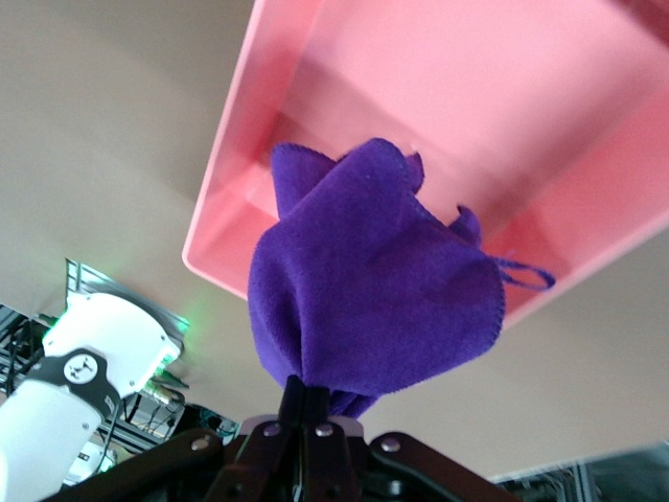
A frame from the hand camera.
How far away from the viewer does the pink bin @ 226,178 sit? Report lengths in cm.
The depth is 31.4 centimetres.
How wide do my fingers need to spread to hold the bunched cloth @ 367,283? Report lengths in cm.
About 9.9 centimetres, judging by the image.
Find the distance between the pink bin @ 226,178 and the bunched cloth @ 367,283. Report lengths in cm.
Just about 20.1 centimetres.
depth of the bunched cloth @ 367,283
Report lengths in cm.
Maybe 15.2 centimetres.
